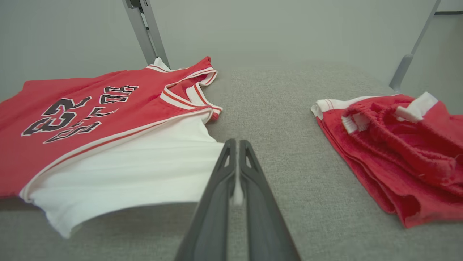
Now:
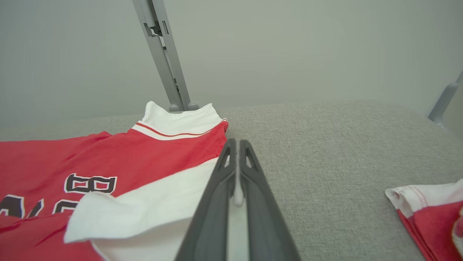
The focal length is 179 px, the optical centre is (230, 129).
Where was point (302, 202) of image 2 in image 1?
[250, 116]
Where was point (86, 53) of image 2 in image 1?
[68, 26]
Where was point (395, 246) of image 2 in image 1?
[309, 135]
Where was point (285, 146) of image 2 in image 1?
[245, 88]
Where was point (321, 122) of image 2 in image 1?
[277, 73]
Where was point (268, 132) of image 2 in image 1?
[233, 80]
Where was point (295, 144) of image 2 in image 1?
[252, 86]
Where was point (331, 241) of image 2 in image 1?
[266, 134]
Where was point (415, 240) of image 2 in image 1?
[324, 131]
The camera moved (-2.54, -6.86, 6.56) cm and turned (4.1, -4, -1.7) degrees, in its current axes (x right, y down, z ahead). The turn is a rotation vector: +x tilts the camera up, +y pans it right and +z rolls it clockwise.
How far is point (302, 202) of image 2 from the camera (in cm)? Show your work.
In image 1: (250, 116)
Lens distortion: small
With the camera's turn undone = (250, 116) rotated by (-4.1, 4, 1.7) degrees = (263, 130)
Disparity in y = 130 - 202 = -72 px
Pixels from centre = 130 - 129 = 1 px
Depth = (focal length · move down - pixels from centre · move ahead) / disparity = (179 · (-6.86) - 1 · 6.56) / (-72) = (-1227.94 - 6.56) / (-72) = -1234.5 / (-72) = 17.1 cm
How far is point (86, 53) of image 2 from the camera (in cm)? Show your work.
In image 1: (68, 26)
Lens distortion: too large to triangulate
Depth by eye ≈ 55.3 cm
